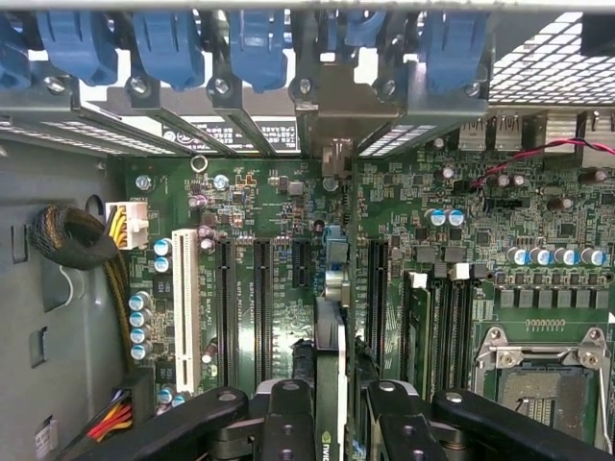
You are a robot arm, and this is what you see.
How far does the camera sit from the gpu located at (331, 351)? I need it in millimetres. Roughly is fine. -> 125 millimeters
camera to the green motherboard located at (460, 249) distance pls
I need it in millimetres. Roughly is fine. -> 201 millimeters
Estimate the true distance between the CPU socket located at (543, 378) and the point at (192, 355). I need it in millimetres. Roughly is fine. -> 194 millimeters
Report the depth value at the CPU socket located at (543, 378). I need it in millimetres. Roughly is fine. -> 210 millimeters
